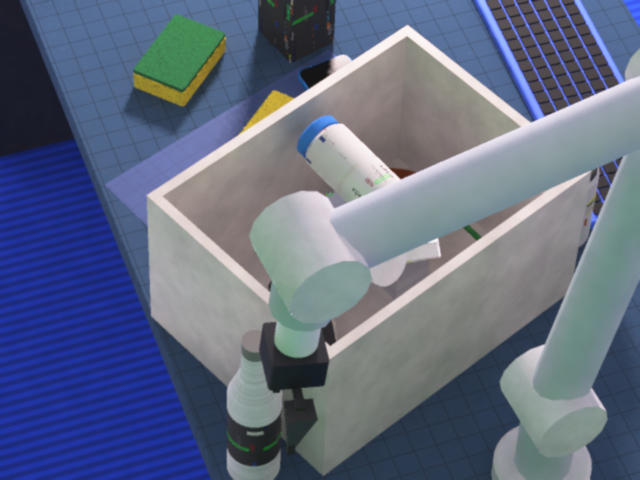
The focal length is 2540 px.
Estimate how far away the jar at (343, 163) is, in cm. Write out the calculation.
Actual span ≈ 5.9 cm
Edges: (326, 181), (362, 143)
Span in the image = √((362 - 326)² + (181 - 143)²) = 52 px
Depth = focal length × actual span / span in the image = 2540 × 5.9 / 52 = 288.2 cm
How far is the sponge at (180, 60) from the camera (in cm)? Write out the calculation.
Actual span ≈ 8.1 cm
Edges: (154, 41), (204, 78)
Span in the image = √((204 - 154)² + (78 - 41)²) = 62 px
Depth = focal length × actual span / span in the image = 2540 × 8.1 / 62 = 331.8 cm
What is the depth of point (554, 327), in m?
2.657
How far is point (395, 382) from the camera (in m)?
2.836
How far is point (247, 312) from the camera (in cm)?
277.8
